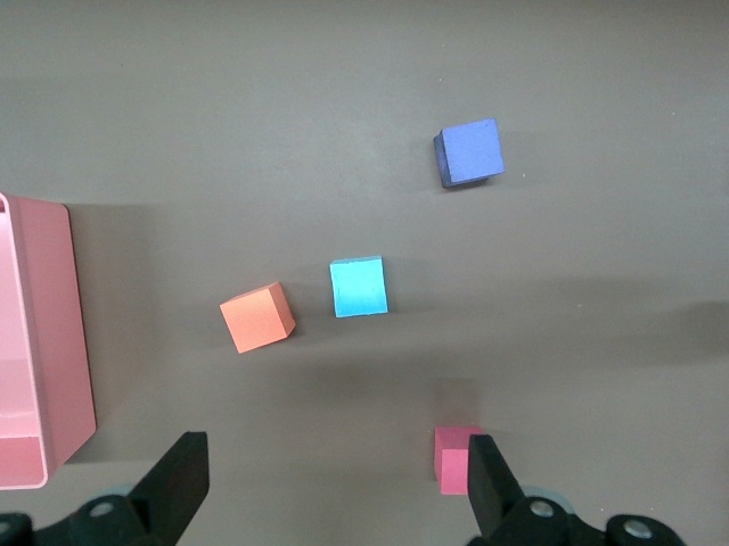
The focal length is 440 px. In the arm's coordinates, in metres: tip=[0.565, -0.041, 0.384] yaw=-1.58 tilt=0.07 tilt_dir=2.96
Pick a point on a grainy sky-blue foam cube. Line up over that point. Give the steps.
Grainy sky-blue foam cube: at (358, 278)
Going straight down, the gripper lands at: (362, 287)
Offset right in the image: about -0.004 m
Offset up in the image: about 0.011 m
Image right, in the arm's axes = (cos(yaw), sin(yaw)) = (cos(-1.58), sin(-1.58)) = (-0.009, -1.000)
Image up, in the arm's axes = (-sin(yaw), cos(yaw)) = (1.000, -0.009)
Move = offset right * image right + offset up * image up = -0.004 * (-0.009, -1.000) + 0.011 * (1.000, -0.009) = (0.011, 0.004) m
Target = tip + move = (0.565, -0.041) + (0.011, 0.004) = (0.576, -0.037) m
Distance to move = sqrt(0.011^2 + 0.004^2) = 0.012 m
Lined up before the move (within 0.02 m)? 0.012 < 0.02, so yes
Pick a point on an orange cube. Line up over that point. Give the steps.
Orange cube: at (259, 317)
Going straight down, the gripper lands at: (362, 287)
Offset right in the image: about -0.116 m
Offset up in the image: about -0.031 m
Image right, in the arm's axes = (cos(yaw), sin(yaw)) = (cos(-1.58), sin(-1.58)) = (-0.009, -1.000)
Image up, in the arm's axes = (-sin(yaw), cos(yaw)) = (1.000, -0.009)
Move = offset right * image right + offset up * image up = -0.116 * (-0.009, -1.000) + (-0.031) * (1.000, -0.009) = (-0.030, 0.116) m
Target = tip + move = (0.565, -0.041) + (-0.030, 0.116) = (0.535, 0.075) m
Distance to move = sqrt((-0.030)^2 + 0.116^2) = 0.120 m
Lined up before the move (within 0.02 m)? 0.120 >= 0.02, so no
